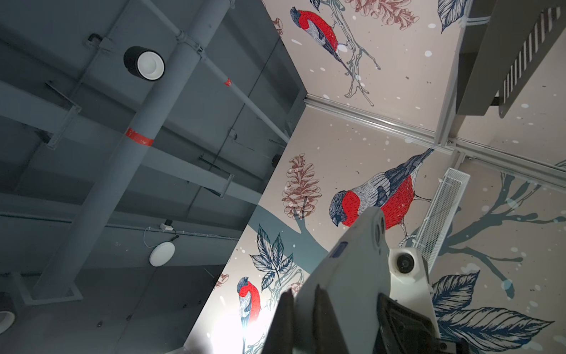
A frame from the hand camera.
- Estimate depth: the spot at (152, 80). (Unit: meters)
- ~1.53m
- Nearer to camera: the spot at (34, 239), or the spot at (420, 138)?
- the spot at (420, 138)
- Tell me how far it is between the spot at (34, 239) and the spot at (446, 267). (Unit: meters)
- ~2.41m
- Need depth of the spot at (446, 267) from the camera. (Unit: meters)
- ~0.66m
